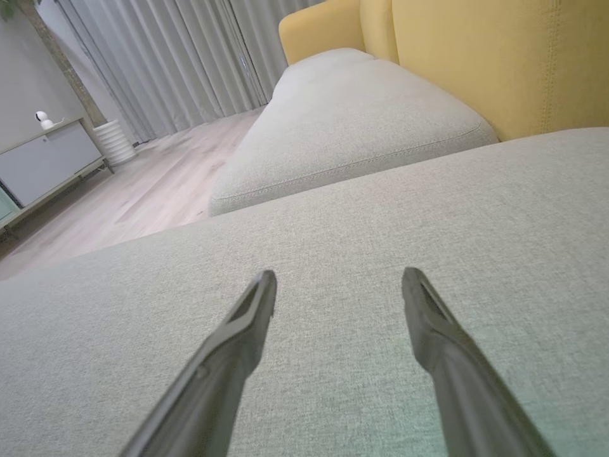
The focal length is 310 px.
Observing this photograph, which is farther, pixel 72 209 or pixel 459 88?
pixel 72 209

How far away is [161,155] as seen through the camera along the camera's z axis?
2893 millimetres

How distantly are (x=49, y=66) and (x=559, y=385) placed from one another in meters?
3.900

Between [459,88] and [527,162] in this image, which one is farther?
[459,88]

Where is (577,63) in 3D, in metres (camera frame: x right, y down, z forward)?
(0.372, -0.228, 0.399)

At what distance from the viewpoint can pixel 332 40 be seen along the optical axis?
97.17 inches

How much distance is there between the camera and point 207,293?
0.843 feet

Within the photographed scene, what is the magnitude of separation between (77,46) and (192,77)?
1.101 metres

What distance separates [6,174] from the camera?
199.0 cm

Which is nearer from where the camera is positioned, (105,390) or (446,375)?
(446,375)

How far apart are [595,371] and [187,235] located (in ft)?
1.260

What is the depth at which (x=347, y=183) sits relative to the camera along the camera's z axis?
394mm

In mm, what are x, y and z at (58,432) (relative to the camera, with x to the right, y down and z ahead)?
(-153, 126, 191)

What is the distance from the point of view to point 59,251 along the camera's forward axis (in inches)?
65.58

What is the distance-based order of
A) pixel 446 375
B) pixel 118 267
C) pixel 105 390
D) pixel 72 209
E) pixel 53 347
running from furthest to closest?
pixel 72 209, pixel 118 267, pixel 53 347, pixel 105 390, pixel 446 375

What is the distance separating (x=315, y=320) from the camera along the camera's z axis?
0.649 feet

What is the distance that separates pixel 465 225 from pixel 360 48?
2590 millimetres

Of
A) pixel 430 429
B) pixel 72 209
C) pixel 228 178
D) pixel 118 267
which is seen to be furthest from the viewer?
pixel 72 209

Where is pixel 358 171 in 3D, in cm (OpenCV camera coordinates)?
(9.4, -9.8, 54.6)

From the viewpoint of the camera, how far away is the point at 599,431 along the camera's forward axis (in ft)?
0.348

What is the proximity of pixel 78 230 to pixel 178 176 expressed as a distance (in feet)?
2.111

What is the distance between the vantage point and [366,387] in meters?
0.152

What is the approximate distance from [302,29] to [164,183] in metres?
1.567
